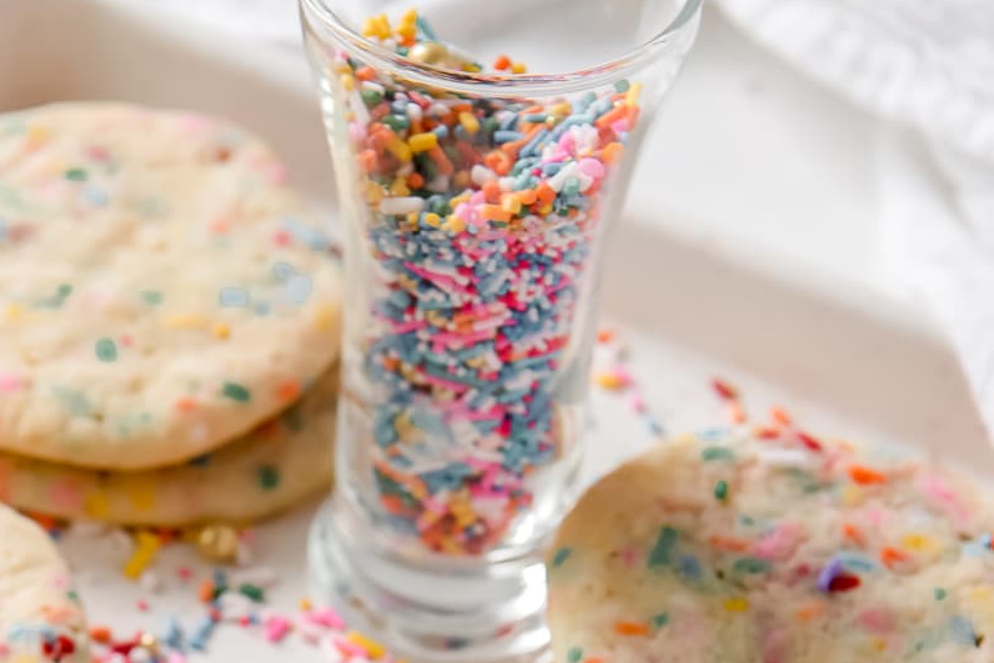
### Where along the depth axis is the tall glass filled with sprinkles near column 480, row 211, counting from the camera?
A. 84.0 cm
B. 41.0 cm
B

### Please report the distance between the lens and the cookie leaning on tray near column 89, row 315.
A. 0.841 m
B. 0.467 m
B

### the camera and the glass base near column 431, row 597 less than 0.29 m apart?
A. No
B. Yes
A

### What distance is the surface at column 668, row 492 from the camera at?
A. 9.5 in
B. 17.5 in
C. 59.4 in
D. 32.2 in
B

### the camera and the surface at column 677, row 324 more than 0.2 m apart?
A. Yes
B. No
A

